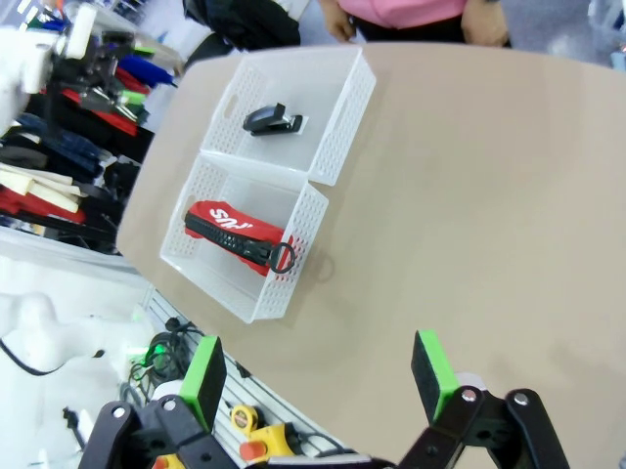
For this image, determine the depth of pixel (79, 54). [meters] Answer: 0.348 m
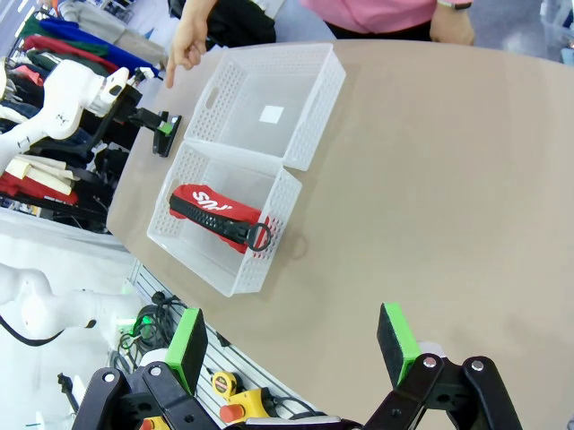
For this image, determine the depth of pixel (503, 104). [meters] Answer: 0.358 m
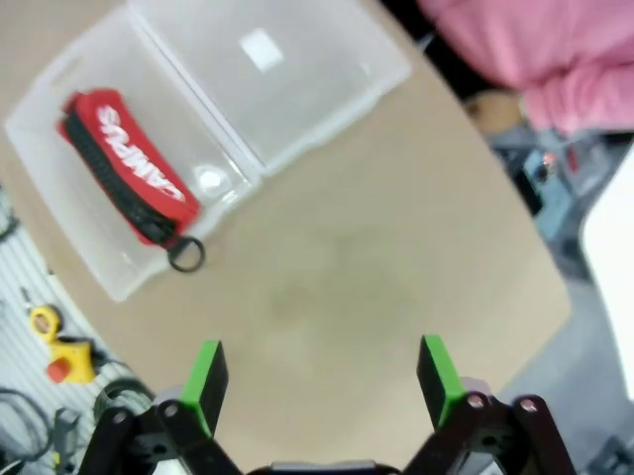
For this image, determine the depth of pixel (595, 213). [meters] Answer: 0.519 m
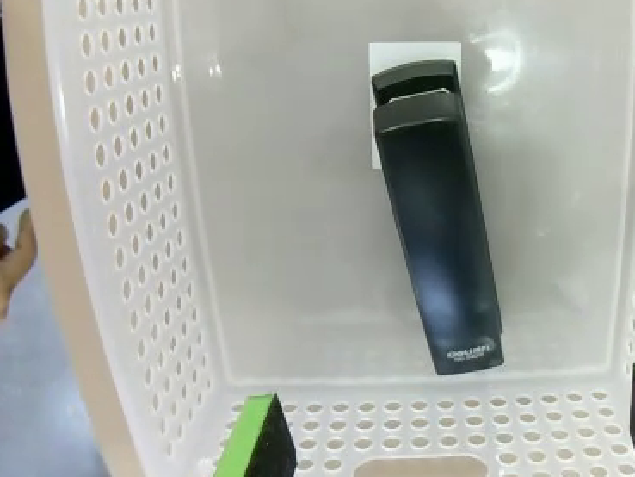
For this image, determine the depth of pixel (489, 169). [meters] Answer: 0.241 m
